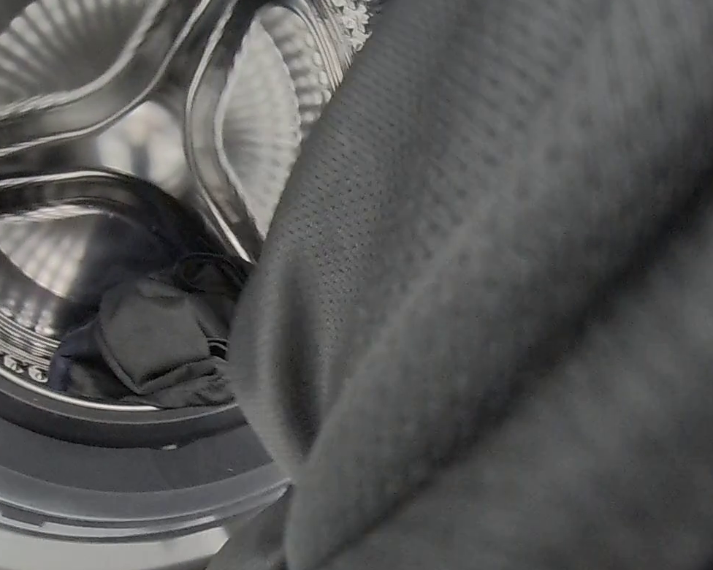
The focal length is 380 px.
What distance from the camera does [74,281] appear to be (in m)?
0.352

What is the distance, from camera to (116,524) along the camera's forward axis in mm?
138

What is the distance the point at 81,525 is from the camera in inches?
5.01

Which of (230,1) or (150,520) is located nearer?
(150,520)

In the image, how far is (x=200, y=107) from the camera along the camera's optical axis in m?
0.343

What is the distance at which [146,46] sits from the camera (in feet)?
0.963

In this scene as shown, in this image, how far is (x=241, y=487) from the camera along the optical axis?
17.4 cm

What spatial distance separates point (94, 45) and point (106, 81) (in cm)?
3.6

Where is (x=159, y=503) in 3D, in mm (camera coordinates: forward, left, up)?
(150, 93, -101)

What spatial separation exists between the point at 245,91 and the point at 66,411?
0.348 meters

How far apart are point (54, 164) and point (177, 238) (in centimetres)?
14.9

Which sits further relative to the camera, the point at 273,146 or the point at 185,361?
the point at 273,146

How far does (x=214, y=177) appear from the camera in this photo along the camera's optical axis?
386 mm

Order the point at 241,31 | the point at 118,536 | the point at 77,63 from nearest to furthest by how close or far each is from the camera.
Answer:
the point at 118,536
the point at 77,63
the point at 241,31

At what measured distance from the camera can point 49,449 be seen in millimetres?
134

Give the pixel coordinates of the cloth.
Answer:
(626, 318)

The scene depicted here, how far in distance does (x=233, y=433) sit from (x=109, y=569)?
0.318 ft

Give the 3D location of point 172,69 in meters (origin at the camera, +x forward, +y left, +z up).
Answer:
(0.314, 0.176, 0.205)
